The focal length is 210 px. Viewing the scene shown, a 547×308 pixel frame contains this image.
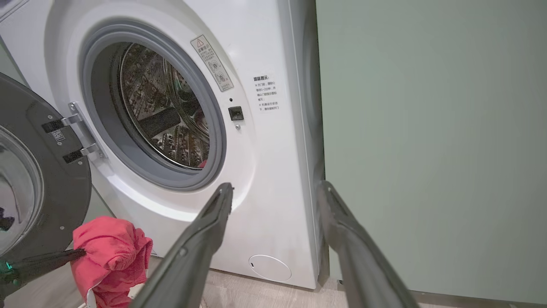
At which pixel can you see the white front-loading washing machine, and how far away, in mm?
(273,170), 359 mm

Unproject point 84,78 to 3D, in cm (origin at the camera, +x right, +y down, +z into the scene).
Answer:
(-38.0, -15.0, 40.5)

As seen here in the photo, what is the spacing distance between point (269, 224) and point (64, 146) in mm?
483

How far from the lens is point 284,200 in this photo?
15.26 inches

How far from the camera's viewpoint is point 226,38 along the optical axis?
10.61 inches

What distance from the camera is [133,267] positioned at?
0.336 m

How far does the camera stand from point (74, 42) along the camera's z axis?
14.51 inches

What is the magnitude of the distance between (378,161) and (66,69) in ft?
2.028

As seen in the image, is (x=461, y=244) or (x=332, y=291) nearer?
(x=461, y=244)

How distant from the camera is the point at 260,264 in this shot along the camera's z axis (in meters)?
0.528

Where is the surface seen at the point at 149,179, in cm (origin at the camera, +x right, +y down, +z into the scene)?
(-30.2, 6.6, 51.0)

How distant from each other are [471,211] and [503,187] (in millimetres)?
55

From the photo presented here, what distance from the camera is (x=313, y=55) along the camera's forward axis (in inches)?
10.57

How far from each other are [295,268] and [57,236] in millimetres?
552

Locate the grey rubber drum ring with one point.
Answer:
(170, 180)

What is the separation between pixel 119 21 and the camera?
12.78 inches

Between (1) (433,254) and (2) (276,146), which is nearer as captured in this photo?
(2) (276,146)

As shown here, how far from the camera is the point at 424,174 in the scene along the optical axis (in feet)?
0.971

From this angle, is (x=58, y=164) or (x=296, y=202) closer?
(x=296, y=202)
